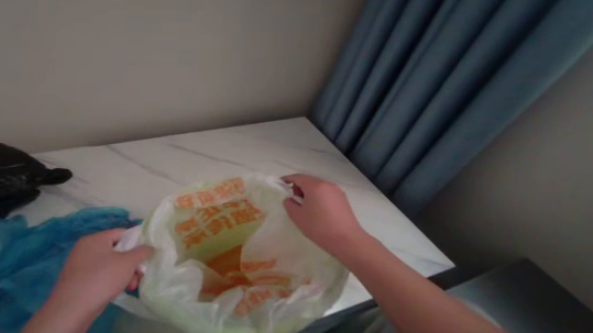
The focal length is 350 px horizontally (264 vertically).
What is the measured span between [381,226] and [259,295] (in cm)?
44.7

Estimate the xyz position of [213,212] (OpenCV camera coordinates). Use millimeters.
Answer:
(-132, 94, 547)

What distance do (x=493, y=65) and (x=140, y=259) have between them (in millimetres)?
611

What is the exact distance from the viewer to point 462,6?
1.766 feet

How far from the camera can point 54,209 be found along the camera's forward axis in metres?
0.613

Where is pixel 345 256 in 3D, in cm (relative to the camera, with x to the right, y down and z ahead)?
(5.1, 12.7, 40.4)

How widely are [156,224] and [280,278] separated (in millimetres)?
186

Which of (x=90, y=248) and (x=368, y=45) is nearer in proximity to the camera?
(x=90, y=248)

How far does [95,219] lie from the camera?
1.952 feet

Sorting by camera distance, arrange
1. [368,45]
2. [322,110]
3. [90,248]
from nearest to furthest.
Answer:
[90,248] → [368,45] → [322,110]

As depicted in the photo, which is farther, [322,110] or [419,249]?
[322,110]

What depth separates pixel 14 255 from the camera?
538mm

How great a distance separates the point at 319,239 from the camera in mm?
420

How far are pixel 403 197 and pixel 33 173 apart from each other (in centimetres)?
76.8

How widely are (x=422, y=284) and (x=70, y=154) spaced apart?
76.9cm

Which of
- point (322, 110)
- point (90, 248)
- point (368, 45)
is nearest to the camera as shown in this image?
point (90, 248)

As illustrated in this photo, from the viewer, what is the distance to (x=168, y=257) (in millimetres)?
400

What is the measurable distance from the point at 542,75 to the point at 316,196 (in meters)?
0.404

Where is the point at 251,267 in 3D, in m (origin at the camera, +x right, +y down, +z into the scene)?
(-0.064, 0.181, 0.491)

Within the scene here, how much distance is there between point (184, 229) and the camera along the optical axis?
1.710ft

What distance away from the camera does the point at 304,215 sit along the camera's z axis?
1.437 feet

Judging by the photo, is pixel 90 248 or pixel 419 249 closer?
pixel 90 248

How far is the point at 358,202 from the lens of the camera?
0.820 m
